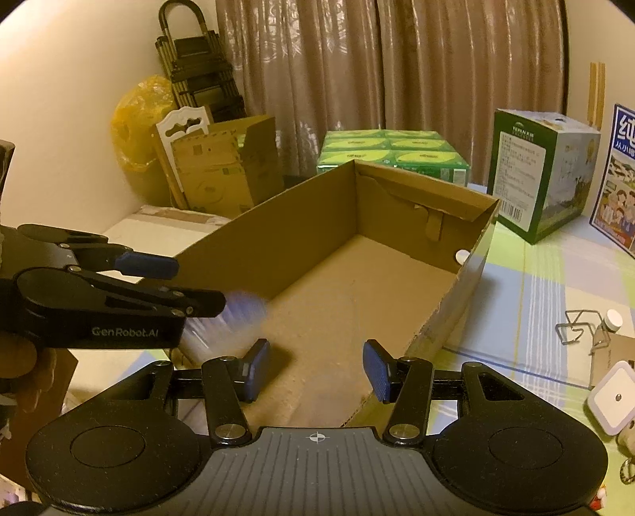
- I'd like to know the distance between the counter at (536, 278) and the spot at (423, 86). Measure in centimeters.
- That's roughly 115.9 centimeters.
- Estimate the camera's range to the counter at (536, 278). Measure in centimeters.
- I'd estimate 35.4 centimeters.
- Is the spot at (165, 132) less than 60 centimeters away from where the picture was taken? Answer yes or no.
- No.
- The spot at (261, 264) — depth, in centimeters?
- 34.4 centimeters from the camera.
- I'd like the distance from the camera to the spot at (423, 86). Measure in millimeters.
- Roughly 1104 millimeters.
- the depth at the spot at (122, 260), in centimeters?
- Approximately 18.7 centimeters.
